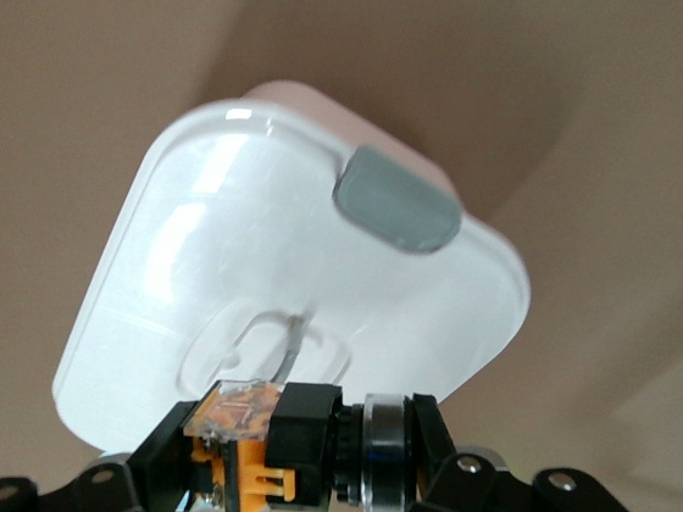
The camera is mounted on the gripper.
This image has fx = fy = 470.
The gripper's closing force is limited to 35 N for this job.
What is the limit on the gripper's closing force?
The closing force is limited to 35 N.

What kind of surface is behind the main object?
It is a plain, brownish-beige surface with soft shadows on it.

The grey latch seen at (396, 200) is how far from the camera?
9.3 inches.

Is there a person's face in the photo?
No, there isn't.

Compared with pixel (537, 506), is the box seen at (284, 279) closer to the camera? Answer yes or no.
No.

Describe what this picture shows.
A white-lidded container with a pale pink body and a grey latch sits on a plain brownish surface, with black and orange gripper parts in front of it.

